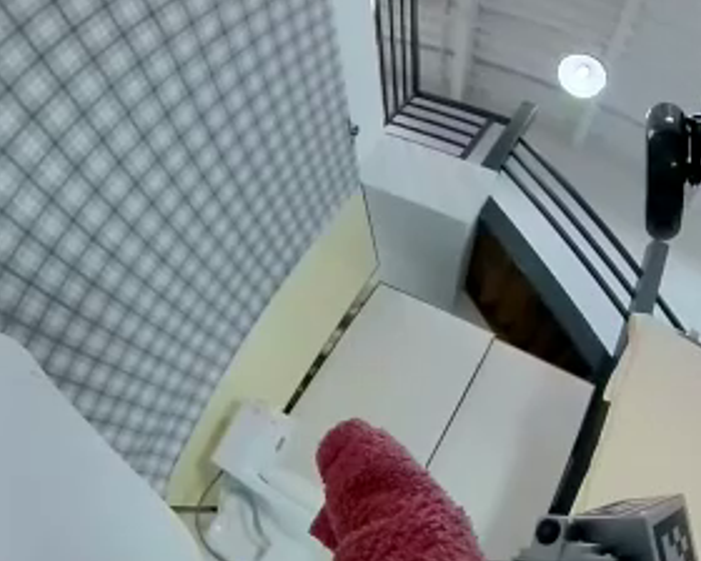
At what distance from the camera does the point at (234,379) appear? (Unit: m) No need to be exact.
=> 1.5m from the camera.
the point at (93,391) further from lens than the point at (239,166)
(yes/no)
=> no
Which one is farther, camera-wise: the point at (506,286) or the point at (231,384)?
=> The point at (506,286) is deeper.
